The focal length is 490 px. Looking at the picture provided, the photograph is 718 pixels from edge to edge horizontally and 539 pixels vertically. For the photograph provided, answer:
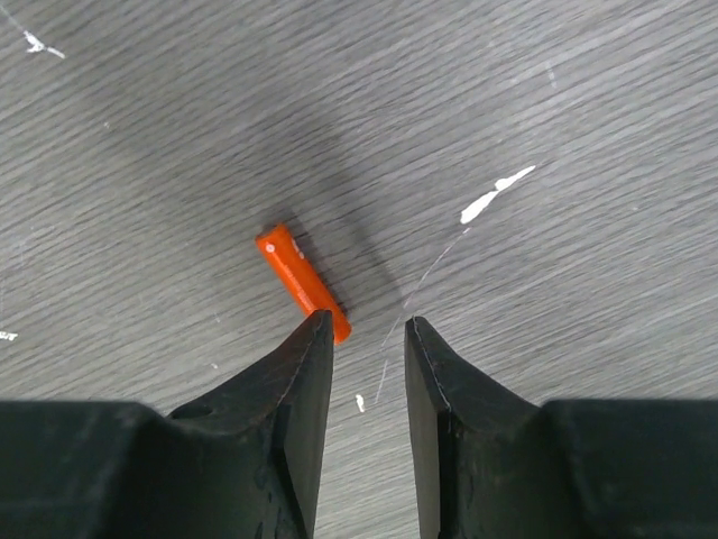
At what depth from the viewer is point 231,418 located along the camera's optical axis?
7.1 cm

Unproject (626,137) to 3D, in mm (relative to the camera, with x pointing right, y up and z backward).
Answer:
(80, 39, -140)

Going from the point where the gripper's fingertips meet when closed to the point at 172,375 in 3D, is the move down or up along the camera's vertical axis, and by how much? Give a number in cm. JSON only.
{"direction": "down", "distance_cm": 2.0}

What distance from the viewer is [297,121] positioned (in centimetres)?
13.8

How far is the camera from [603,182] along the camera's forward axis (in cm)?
14.6

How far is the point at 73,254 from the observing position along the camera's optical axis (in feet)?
0.507

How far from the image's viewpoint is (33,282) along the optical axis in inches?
6.23

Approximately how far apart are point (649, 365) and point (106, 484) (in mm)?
191

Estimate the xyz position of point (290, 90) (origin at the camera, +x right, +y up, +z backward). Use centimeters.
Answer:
(-1.9, 4.9, -13.5)

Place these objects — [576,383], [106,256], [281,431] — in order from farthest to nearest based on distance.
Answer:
[576,383] > [106,256] > [281,431]

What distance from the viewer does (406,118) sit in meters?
0.138

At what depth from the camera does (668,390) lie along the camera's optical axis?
180mm

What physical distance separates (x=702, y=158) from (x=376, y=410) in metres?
0.137

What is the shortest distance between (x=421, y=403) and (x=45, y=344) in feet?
0.455

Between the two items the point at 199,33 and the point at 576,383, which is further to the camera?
the point at 576,383

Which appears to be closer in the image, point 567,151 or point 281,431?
point 281,431

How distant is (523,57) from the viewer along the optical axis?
0.131 metres

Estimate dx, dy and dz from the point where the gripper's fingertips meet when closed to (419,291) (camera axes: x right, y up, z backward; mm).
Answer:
(17, 10, -12)

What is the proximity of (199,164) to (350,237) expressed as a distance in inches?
1.95

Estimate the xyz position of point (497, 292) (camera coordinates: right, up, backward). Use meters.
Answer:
(0.047, -0.008, -0.162)

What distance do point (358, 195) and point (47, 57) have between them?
0.091 metres

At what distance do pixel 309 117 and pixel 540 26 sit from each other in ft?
0.221

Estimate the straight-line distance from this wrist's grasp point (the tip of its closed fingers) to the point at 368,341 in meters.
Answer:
0.021

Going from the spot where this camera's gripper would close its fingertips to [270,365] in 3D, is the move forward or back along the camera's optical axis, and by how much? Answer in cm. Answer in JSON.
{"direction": "back", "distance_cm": 4.9}

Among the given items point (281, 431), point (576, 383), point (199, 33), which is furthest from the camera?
point (576, 383)

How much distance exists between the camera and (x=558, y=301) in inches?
6.43
